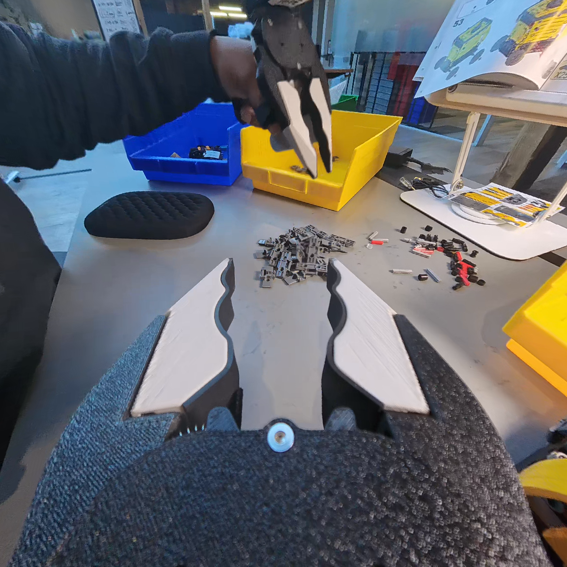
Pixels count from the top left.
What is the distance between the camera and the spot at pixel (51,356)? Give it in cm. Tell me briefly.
Roughly 21.4 cm.
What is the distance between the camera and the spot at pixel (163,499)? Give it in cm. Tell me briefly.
Roughly 4.3 cm.
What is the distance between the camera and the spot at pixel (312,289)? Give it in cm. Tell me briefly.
Roughly 27.8 cm.
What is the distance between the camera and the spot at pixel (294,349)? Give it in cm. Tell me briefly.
Roughly 22.0 cm.
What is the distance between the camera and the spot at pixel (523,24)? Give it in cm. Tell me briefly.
Roughly 26.3 cm.
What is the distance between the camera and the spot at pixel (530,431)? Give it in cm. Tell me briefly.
Roughly 17.3 cm.
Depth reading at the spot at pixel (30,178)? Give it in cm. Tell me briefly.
Close to 225.0 cm.
